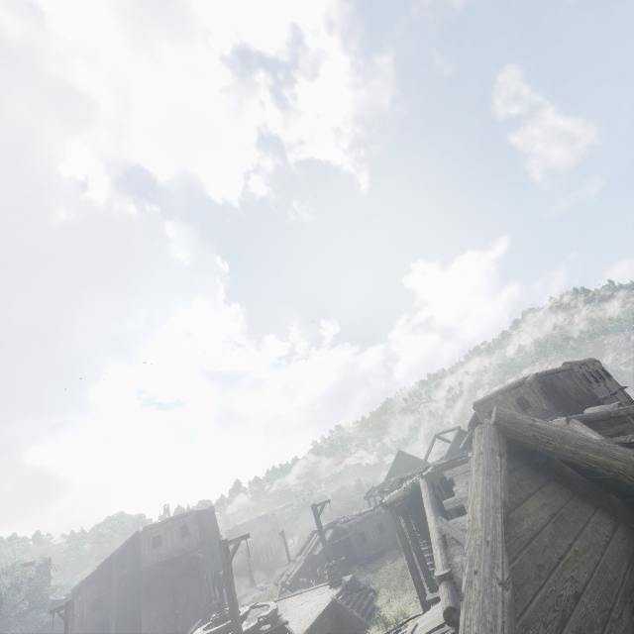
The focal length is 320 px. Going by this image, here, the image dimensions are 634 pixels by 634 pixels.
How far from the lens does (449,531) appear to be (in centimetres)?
1160

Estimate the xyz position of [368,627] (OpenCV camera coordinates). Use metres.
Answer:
(2.71, 16.50, 16.84)

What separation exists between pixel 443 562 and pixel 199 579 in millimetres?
29889

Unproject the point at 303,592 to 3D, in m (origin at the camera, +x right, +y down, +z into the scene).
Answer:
(-0.92, 18.97, 21.80)

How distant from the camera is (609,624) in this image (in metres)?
3.88

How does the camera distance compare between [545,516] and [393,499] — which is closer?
[545,516]

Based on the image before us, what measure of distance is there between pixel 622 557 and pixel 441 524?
8.26m

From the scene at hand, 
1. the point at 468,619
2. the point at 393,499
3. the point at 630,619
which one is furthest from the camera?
the point at 393,499

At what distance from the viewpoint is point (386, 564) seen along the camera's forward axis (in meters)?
25.2

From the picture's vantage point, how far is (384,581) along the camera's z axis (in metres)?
22.9

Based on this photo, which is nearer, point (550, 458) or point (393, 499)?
point (550, 458)

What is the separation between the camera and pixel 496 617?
2.81m

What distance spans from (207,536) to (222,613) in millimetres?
17008

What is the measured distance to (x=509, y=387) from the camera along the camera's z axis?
77.4ft

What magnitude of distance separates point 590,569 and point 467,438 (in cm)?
2908

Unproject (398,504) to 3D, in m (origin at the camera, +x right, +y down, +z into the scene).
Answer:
(4.26, 9.78, 16.52)

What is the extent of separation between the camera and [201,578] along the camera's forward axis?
3019cm

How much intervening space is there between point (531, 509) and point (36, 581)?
150ft

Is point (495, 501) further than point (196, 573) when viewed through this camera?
No

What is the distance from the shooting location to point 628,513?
564 centimetres

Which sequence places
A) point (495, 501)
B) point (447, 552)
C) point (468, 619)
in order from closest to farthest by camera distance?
point (468, 619)
point (495, 501)
point (447, 552)

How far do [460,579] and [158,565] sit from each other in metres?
31.5

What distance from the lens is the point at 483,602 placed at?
2.92m
